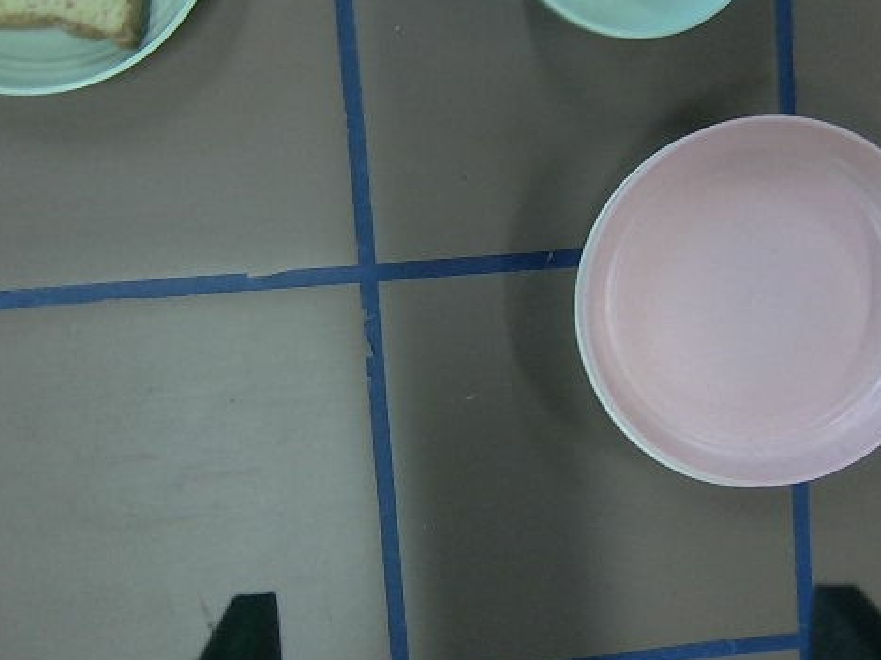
Q: Is the cream plate at pixel (2,60) at a distance of less than 20 cm from the tips of the gripper fingers?
A. No B. Yes
A: A
Q: up or down in the cam view to aim at the pink plate at pixel (763,293)
A. down B. up
A: B
Q: what's the side-to-side gap from the fingers to the pink plate at pixel (763,293)
A. left: 15.1 cm B. right: 15.1 cm
A: B
Q: Question for the scene: gripper goes 75 cm ahead in its facing direction — is the pink plate at pixel (763,293) still beyond it?
A. Yes B. No
A: B
